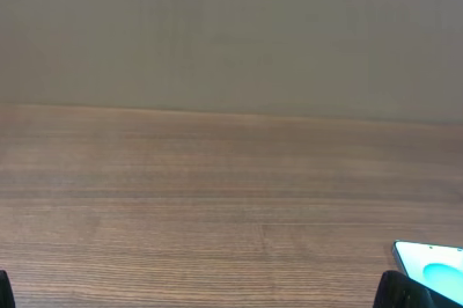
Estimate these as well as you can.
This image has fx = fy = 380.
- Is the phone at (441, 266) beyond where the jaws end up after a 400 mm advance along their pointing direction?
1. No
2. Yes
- 1
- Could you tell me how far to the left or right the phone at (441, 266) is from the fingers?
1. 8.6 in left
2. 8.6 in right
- 2
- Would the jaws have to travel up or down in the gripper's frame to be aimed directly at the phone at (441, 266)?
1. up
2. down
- 2
